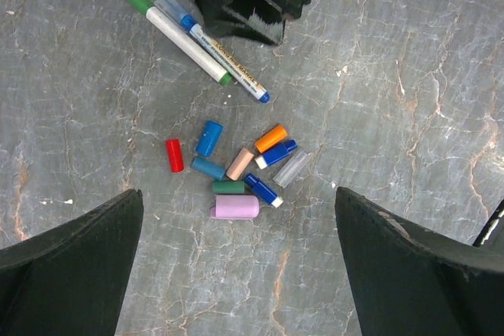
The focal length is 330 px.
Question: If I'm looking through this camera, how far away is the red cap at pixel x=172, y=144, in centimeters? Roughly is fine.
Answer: 30

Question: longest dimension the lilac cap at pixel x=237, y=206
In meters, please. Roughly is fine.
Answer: 0.04

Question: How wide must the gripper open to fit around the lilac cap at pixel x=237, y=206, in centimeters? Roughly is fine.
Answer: 2

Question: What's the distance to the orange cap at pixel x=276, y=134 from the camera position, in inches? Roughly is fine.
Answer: 12

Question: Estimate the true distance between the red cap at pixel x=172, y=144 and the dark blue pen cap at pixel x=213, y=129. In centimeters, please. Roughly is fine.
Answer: 4

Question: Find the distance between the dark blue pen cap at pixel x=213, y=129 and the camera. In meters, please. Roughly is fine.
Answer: 0.30

